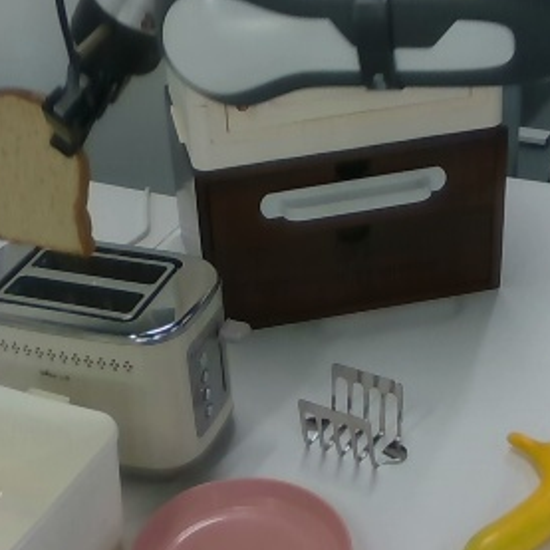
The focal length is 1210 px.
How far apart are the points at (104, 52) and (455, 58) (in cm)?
30.8
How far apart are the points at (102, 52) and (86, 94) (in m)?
0.042
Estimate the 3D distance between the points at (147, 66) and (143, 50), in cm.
2.1
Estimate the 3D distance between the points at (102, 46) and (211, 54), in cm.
19.0
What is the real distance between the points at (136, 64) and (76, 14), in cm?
5.7
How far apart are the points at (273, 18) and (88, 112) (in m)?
0.296
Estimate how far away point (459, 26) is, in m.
0.661
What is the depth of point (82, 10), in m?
0.884
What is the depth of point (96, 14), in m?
0.869
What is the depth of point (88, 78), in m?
0.911
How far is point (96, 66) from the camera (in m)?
0.898
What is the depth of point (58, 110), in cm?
91.0
